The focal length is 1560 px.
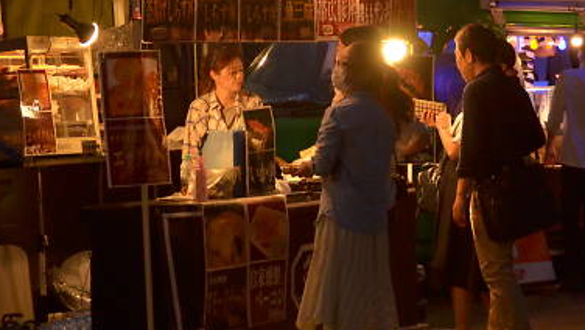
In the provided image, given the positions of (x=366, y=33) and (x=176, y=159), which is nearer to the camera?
(x=366, y=33)

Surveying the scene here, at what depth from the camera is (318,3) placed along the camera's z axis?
10676 millimetres

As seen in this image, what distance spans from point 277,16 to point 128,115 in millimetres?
1881

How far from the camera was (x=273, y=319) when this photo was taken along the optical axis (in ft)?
31.7

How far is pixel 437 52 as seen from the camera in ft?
49.3

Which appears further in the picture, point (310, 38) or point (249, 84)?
point (249, 84)

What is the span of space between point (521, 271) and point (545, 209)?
2.82 metres

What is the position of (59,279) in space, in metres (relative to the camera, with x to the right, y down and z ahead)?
(-1.65, 0.81, 11.14)

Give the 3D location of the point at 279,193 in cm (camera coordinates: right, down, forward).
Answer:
(-8, 18, 984)

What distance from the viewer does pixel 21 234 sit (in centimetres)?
1085

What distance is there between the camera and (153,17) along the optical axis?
9.51m

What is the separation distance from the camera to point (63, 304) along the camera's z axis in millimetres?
11220

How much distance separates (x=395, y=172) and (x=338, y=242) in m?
2.30

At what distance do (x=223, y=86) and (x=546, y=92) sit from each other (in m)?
5.99

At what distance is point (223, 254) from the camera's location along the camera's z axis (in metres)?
9.27

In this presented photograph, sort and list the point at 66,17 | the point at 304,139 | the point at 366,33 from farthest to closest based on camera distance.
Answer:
the point at 304,139 > the point at 66,17 > the point at 366,33

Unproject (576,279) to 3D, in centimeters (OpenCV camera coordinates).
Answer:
(242, 97, 1318)

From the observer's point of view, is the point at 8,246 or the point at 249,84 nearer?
the point at 8,246

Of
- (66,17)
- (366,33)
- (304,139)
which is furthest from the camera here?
(304,139)

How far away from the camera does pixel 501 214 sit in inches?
368

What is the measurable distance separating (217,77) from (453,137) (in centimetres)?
165

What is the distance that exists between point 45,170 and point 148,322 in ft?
8.78

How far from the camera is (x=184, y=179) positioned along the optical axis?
33.2ft
